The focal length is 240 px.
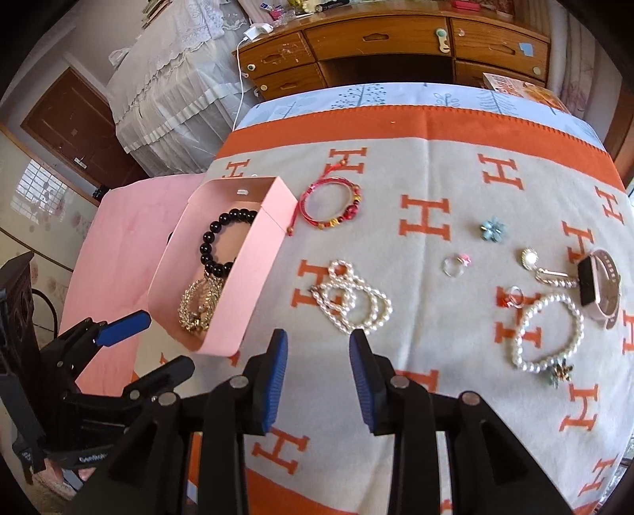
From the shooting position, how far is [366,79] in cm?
84.5

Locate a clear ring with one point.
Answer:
(455, 263)

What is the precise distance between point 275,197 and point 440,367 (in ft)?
0.66

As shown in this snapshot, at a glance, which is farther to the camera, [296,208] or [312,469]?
[296,208]

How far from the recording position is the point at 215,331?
0.18 m

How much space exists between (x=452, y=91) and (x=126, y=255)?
3.305 feet

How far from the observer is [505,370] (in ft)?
0.42

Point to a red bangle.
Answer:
[309, 206]

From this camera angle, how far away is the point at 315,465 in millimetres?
153

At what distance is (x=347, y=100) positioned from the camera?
305 mm

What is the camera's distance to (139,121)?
1063 millimetres

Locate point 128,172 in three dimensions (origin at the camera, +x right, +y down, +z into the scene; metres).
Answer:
(-2.360, -1.246, 2.137)

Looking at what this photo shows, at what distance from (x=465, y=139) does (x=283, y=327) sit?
0.28 m

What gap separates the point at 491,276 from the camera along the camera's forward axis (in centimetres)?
15.8

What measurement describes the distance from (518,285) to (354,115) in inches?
11.24

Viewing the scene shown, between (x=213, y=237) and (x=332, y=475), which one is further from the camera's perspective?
(x=213, y=237)

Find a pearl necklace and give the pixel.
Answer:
(356,300)

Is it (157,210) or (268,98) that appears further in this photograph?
(268,98)

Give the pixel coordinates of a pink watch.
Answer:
[602,288]

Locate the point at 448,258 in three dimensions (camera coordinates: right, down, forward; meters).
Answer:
(0.106, -0.012, 0.177)

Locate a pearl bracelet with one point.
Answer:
(555, 297)

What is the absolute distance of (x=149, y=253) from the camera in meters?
0.60
